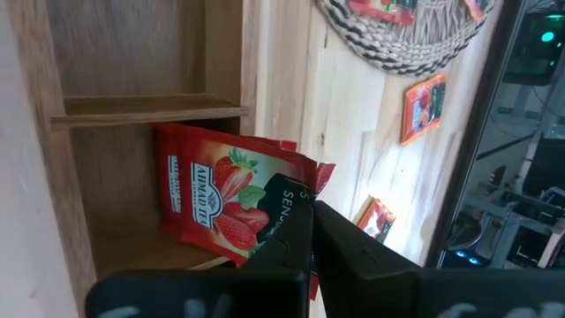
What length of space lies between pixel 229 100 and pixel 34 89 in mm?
68

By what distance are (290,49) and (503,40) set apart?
13.59 inches

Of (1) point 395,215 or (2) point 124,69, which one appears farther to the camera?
(1) point 395,215

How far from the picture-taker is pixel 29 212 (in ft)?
0.430

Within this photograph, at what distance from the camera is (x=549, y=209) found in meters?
2.788

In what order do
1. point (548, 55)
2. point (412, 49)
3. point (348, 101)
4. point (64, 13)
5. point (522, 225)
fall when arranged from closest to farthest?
1. point (64, 13)
2. point (348, 101)
3. point (412, 49)
4. point (548, 55)
5. point (522, 225)

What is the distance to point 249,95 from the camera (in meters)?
0.128

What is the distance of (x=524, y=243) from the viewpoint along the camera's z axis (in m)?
2.766

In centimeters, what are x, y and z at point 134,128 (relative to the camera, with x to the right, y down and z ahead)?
(-7.5, -1.6, 14.3)

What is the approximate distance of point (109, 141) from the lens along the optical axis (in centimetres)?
13.8

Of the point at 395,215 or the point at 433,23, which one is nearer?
the point at 433,23

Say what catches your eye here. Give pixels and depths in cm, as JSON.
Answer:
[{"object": "red strawberry sachet", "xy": [221, 203], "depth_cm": 13.1}]

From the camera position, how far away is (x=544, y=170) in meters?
2.911

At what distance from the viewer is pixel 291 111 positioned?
20.8 cm

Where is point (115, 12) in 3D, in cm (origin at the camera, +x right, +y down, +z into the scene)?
(-7.3, -6.3, 12.2)

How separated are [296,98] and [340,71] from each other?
4.7cm

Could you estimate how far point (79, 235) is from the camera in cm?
10.4

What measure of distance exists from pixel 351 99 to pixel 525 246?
3.500 m
